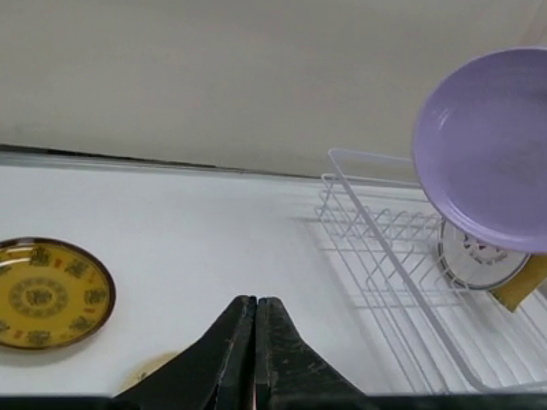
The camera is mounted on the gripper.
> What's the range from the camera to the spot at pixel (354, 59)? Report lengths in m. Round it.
around 0.83 m
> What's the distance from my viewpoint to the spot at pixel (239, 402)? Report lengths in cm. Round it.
around 7 cm
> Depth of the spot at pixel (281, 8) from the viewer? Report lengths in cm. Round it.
around 74 cm
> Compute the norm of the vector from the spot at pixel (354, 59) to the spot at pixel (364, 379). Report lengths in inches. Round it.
around 19 in
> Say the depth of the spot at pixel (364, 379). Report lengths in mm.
around 582 mm
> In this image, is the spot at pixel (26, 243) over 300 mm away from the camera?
yes
